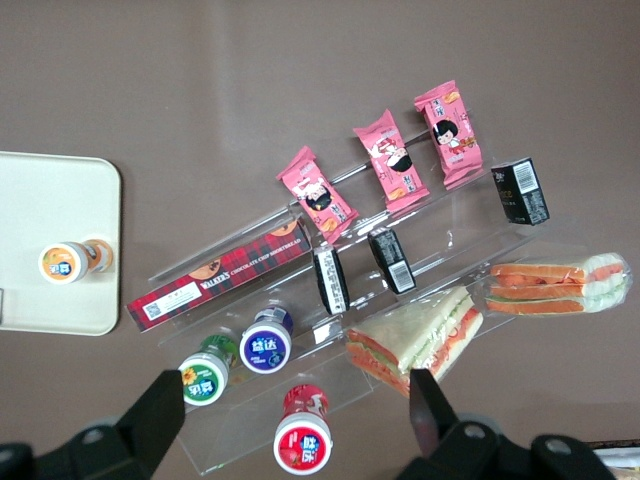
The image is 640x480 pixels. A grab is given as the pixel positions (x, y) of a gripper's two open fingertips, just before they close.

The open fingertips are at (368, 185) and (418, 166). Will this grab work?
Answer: Yes

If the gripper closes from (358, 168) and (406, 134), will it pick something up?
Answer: Yes

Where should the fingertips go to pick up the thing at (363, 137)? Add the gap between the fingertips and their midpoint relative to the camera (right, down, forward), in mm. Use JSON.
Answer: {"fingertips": [[362, 179], [414, 152]], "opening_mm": 80, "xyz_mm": [89, -104, 533]}

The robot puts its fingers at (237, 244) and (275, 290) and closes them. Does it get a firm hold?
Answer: No

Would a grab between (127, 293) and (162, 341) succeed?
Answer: No

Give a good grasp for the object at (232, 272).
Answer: [[212, 251], [235, 294]]

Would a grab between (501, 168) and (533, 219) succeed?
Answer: No

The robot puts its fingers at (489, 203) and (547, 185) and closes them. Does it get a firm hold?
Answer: Yes

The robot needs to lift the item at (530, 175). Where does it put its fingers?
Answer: [[487, 200], [545, 180]]

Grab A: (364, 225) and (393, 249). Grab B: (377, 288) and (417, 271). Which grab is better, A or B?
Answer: B

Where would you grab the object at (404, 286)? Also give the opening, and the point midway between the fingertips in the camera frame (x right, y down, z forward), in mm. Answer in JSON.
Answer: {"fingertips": [[369, 267], [408, 249]], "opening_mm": 52, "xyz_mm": [78, 22, 467]}

